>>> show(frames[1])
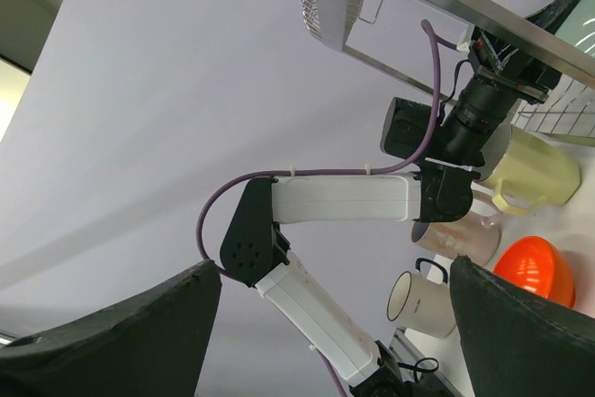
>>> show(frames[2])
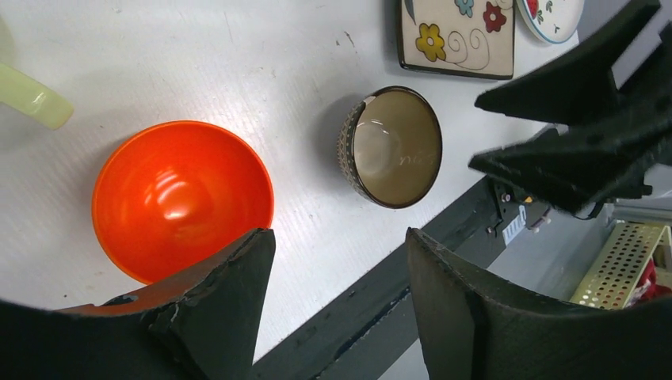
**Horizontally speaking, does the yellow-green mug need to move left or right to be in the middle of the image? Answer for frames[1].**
left

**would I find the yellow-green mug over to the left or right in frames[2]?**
left

